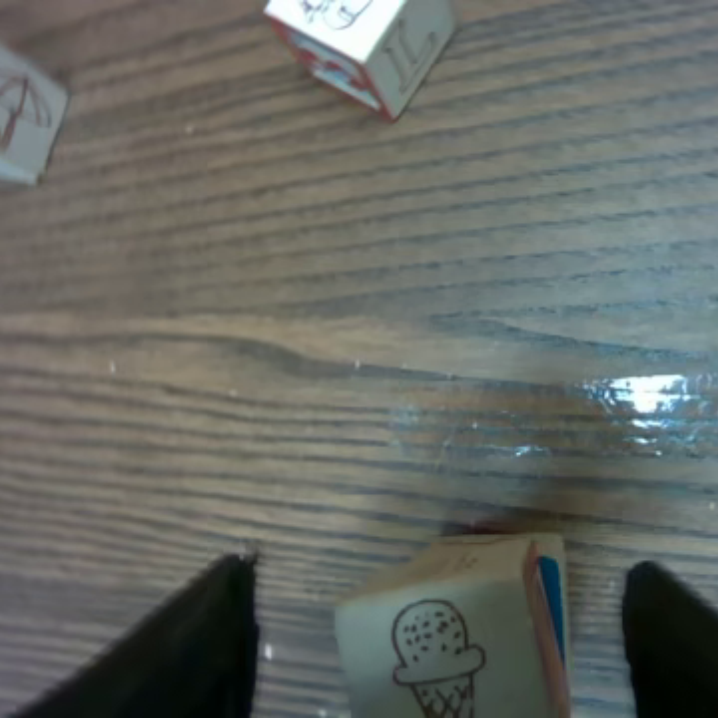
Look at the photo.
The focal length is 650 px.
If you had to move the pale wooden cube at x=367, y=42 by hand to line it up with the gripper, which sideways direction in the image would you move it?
right
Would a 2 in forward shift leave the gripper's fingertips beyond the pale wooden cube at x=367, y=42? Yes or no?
No
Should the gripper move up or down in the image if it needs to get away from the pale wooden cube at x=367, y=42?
down
